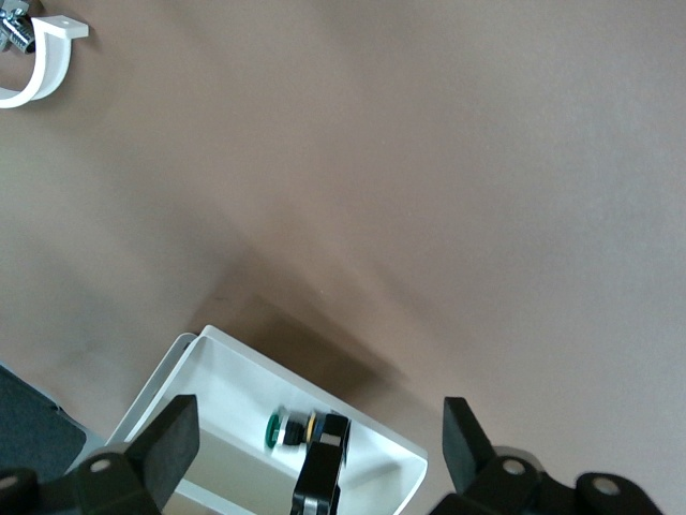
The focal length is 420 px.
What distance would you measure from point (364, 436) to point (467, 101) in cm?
31.4

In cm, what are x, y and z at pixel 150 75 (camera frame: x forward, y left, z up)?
(32.1, 15.3, 14.5)

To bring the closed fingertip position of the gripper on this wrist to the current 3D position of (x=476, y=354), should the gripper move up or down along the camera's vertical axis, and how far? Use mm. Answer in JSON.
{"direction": "down", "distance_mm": 32}

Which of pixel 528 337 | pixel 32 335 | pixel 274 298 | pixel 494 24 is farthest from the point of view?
pixel 32 335

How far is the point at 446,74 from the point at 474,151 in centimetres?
5.8

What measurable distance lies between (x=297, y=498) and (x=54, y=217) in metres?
0.390

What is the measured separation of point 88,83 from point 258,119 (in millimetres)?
149

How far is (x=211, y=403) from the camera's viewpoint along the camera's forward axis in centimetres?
43.6

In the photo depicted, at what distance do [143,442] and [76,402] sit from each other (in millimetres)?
745

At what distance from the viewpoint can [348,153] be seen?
1.060 ft

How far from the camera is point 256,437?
0.461 meters

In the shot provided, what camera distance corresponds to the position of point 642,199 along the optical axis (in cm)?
29.1

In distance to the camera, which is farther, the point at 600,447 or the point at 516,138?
the point at 600,447

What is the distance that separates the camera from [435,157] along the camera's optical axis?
309 millimetres

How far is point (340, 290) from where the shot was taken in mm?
412

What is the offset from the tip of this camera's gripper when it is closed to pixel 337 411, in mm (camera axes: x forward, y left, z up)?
(199, -2, -68)

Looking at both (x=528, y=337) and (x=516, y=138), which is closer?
(x=516, y=138)

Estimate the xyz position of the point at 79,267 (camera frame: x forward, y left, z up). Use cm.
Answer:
(48.6, 31.4, -0.7)

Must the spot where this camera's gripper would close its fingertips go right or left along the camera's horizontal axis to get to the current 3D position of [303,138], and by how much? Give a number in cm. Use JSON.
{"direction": "left", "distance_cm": 2.3}

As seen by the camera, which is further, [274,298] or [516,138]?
[274,298]

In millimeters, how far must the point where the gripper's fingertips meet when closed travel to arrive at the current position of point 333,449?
162

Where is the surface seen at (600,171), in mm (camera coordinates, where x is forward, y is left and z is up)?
(287, -177, 63)

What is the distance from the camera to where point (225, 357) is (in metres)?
0.372

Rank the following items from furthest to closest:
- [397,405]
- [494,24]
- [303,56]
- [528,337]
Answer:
[397,405] > [528,337] > [303,56] > [494,24]

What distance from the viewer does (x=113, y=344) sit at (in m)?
0.571

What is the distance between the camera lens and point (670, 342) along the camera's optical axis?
0.360m

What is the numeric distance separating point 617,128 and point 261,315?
36.7 cm
